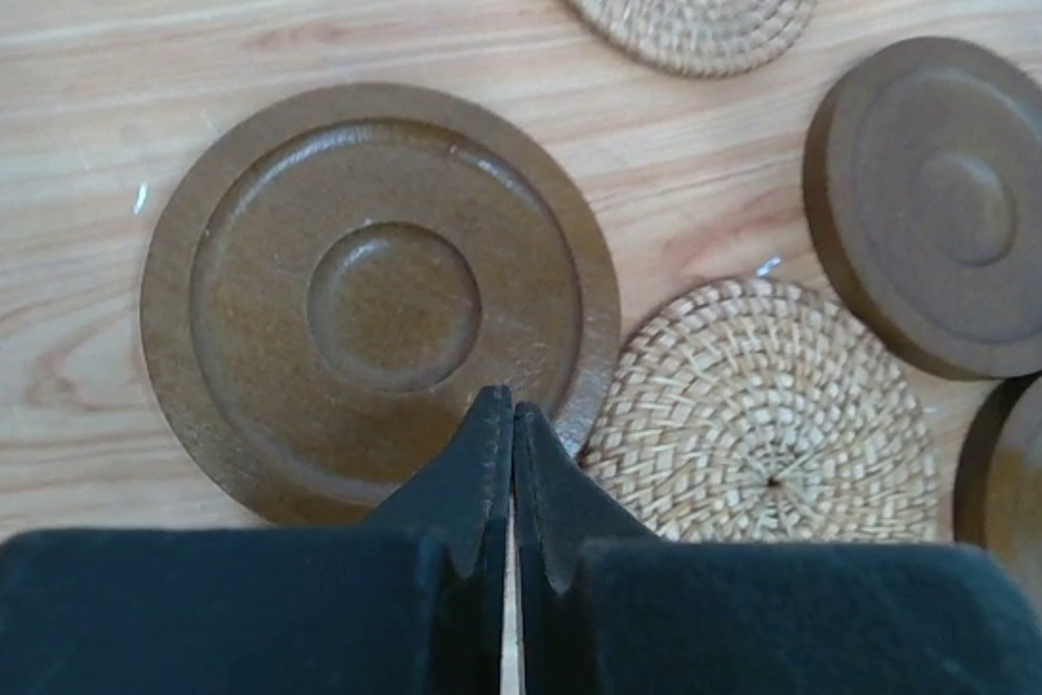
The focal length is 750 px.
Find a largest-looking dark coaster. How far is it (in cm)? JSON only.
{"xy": [375, 252], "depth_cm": 17.9}
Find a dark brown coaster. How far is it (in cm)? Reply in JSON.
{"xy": [1041, 438], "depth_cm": 21.7}
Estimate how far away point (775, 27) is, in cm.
22.8
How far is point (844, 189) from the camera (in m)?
0.22
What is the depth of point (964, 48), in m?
0.24
